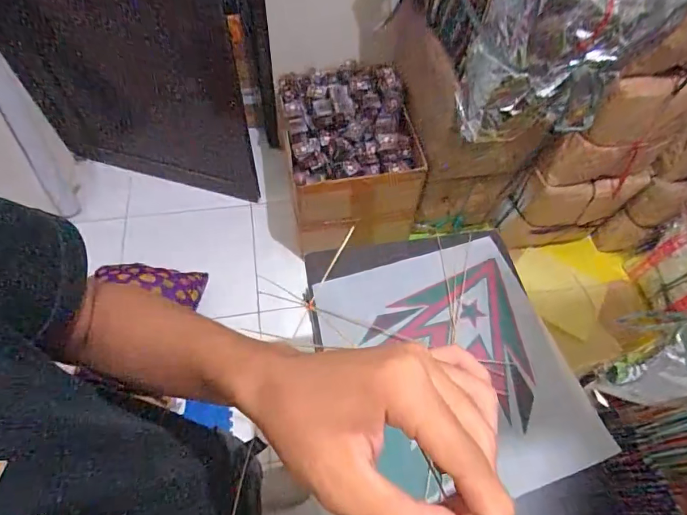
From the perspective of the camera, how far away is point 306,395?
199 mm

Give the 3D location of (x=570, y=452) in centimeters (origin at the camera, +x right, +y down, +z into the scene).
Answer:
(34.1, 29.3, 61.5)

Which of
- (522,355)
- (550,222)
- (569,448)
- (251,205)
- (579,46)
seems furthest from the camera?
(251,205)

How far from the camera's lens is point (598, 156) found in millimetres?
1269

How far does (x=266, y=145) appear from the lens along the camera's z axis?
6.769 feet

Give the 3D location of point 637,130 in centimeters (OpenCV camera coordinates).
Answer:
(84.5, -36.6, 117.7)

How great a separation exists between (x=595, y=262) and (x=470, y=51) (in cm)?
113.3

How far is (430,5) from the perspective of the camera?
1.242 meters

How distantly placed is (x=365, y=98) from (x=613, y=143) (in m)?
0.801

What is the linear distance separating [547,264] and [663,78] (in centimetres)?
78.8

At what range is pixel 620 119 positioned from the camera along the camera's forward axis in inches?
45.60

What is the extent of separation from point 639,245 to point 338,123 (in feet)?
4.154

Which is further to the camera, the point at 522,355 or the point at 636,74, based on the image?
the point at 636,74

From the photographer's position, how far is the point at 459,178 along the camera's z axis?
1421 mm

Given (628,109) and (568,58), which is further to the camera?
(628,109)

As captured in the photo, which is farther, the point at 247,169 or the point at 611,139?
the point at 247,169

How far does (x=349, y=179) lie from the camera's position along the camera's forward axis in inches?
50.50

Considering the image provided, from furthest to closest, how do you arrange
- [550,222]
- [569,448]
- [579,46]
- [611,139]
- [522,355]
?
[550,222] → [611,139] → [579,46] → [522,355] → [569,448]

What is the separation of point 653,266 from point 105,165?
228.7 cm

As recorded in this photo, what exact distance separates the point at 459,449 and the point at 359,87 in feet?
4.826

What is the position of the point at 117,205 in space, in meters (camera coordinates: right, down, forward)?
(-0.962, -0.220, 1.766)

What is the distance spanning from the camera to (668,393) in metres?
0.599

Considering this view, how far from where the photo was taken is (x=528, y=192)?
1.453 meters
